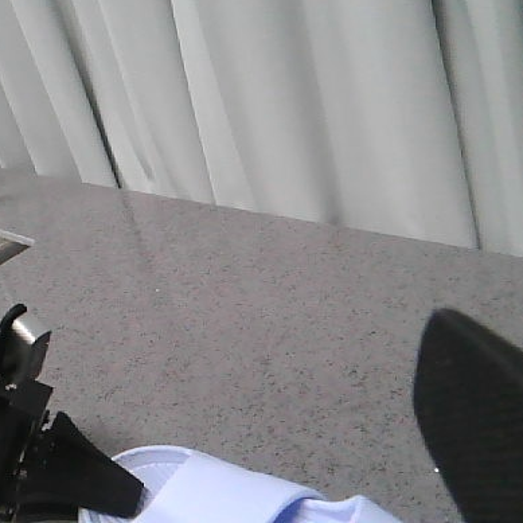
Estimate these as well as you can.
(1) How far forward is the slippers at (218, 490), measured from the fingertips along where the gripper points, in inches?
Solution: 7.7 inches.
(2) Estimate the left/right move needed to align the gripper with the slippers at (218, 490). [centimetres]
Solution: Right 2.3 centimetres.
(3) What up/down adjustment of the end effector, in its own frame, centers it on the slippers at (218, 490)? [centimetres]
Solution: Down 22.6 centimetres.
